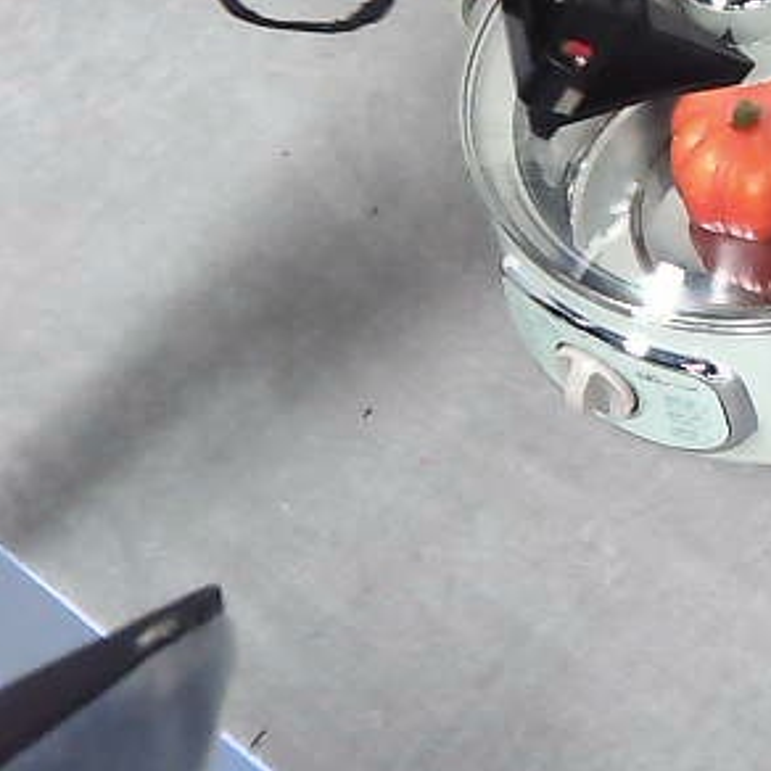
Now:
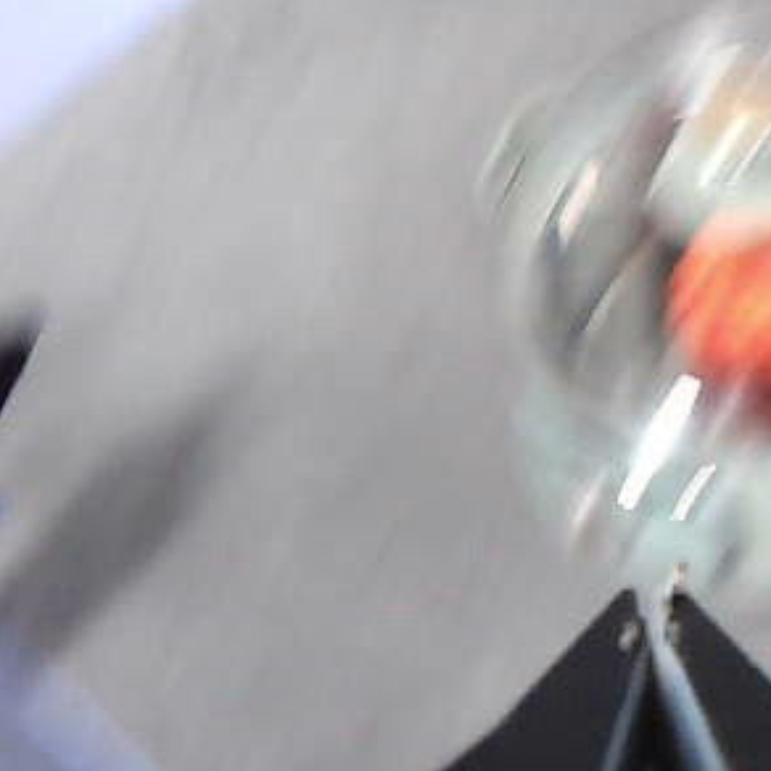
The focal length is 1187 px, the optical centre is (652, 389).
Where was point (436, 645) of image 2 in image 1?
[423, 520]
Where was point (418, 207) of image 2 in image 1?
[387, 47]
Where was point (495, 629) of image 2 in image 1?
[484, 504]
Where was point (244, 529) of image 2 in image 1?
[213, 398]
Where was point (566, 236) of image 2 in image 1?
hidden
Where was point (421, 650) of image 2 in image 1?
[407, 526]
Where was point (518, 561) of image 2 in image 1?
[507, 432]
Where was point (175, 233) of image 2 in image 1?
[122, 75]
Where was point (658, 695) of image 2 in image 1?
on the gripper
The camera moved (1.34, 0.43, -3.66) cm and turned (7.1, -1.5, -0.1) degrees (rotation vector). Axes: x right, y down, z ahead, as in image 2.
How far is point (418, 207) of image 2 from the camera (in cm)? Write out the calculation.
In image 1: (387, 47)
Lens distortion: small
Corrected for the turn = (387, 47) rotated by (-7.1, 1.5, 0.1) degrees = (427, 203)
Shift in x = 427 − 418 = 9 px, too small to triangulate
Estimated depth ≈ 76.0 cm
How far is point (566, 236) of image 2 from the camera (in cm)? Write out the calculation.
In image 1: hidden, so can't triangulate
Estimated depth ≈ 57.9 cm
